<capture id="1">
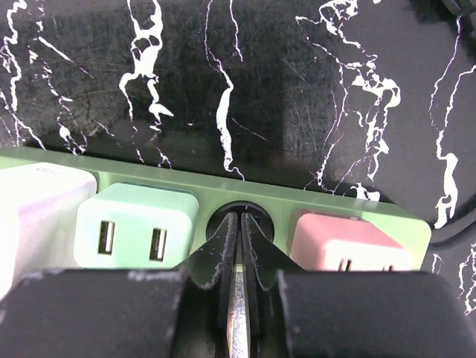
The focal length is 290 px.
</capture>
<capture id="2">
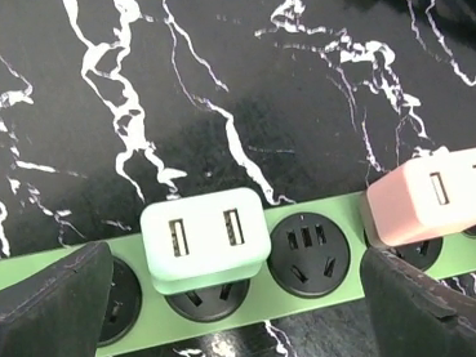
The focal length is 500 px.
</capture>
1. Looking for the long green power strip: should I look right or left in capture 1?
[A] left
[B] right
[B]
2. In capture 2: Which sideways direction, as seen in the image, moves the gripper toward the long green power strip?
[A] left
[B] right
[A]
